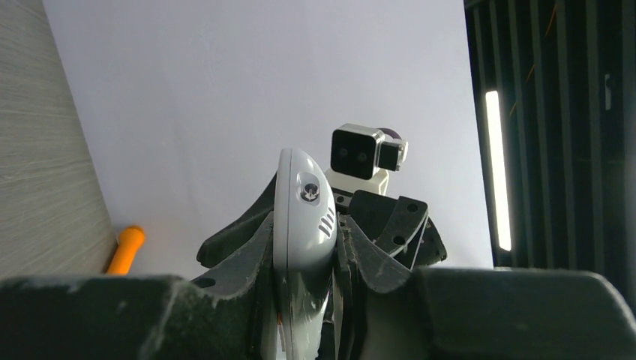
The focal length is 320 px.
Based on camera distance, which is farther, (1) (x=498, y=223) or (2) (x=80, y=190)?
(1) (x=498, y=223)

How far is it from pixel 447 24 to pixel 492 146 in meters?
1.968

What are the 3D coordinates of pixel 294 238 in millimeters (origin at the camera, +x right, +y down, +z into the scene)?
(-7, 17, 94)

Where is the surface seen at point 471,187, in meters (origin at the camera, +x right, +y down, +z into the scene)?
(0.423, 0.019, 0.890)

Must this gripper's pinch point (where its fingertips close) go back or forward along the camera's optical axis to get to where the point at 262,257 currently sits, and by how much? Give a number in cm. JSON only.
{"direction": "back", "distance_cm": 5.7}

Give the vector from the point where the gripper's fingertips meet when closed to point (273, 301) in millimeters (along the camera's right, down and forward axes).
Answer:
(-10, 19, -51)

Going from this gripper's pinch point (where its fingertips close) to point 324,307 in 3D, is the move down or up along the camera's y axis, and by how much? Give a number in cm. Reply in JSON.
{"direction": "down", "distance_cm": 2.5}

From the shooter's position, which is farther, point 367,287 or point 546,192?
point 546,192

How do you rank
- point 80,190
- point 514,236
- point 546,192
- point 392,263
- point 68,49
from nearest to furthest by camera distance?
point 392,263, point 80,190, point 68,49, point 546,192, point 514,236

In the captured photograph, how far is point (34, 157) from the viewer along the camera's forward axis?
0.463 m

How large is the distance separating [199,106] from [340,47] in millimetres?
349

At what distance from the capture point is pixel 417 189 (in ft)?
2.789

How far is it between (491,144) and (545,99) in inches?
20.31

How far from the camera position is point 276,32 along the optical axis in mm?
720

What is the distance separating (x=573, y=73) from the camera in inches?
74.34

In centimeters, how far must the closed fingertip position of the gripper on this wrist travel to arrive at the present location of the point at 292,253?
5.6

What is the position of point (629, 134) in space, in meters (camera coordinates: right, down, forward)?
(1.675, -0.248, 1.725)

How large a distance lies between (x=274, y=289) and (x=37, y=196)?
51.3 centimetres

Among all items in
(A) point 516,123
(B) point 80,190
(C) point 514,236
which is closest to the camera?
(B) point 80,190

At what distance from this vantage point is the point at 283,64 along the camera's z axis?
0.732 m

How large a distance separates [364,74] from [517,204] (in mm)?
2173

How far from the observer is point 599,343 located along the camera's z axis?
31 millimetres

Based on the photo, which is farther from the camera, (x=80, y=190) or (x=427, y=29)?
(x=427, y=29)

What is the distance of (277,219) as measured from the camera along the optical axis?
0.096 metres

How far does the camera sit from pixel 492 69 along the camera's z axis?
7.887ft

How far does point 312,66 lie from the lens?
0.748 meters

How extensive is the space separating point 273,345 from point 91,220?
622mm
